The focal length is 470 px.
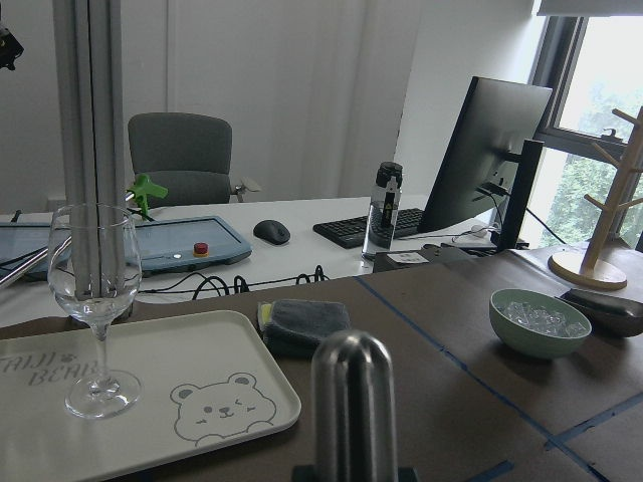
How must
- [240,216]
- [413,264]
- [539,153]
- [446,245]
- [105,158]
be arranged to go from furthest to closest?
1. [240,216]
2. [446,245]
3. [539,153]
4. [413,264]
5. [105,158]

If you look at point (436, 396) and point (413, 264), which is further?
point (413, 264)

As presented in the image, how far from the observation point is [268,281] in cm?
98.5

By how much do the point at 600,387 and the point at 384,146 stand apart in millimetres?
1929

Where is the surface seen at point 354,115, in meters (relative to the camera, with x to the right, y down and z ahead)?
(0.175, -0.698, 2.550)

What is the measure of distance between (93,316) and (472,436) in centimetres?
39.4

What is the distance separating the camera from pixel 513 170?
1.213 m

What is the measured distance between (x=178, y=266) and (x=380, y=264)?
0.421 m

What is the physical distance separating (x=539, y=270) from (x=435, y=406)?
1.785ft

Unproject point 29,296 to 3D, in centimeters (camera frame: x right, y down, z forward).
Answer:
(-50.9, 9.2, 81.1)

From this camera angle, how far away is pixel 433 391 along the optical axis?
553 millimetres

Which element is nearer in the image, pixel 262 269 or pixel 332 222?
pixel 262 269

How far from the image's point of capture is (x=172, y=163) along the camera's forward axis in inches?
82.58

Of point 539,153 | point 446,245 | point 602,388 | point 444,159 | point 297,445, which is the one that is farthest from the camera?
point 446,245

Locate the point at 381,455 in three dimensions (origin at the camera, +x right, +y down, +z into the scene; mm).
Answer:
(14, 51, 112)

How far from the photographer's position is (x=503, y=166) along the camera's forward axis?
1.136 metres

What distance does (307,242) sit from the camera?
3.966ft

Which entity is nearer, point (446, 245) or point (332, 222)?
point (446, 245)

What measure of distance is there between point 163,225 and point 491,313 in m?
0.786

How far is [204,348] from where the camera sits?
0.567 metres

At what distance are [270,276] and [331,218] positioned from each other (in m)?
0.446

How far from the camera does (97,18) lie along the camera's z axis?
0.466 metres

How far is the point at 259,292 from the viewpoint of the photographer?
0.719 m
